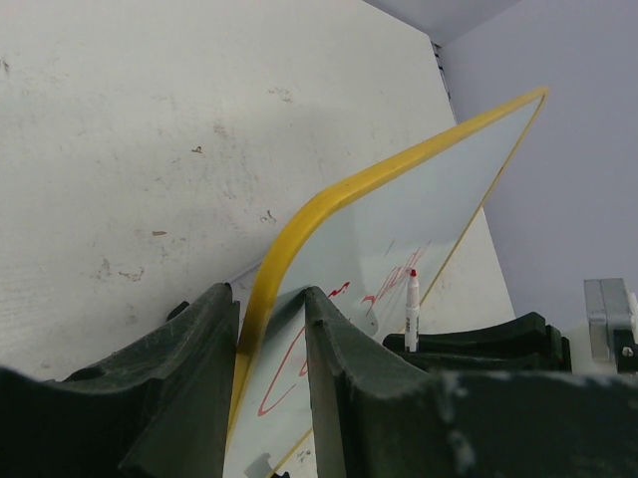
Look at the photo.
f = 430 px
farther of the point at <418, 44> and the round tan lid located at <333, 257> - not in the image
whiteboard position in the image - <421, 190>
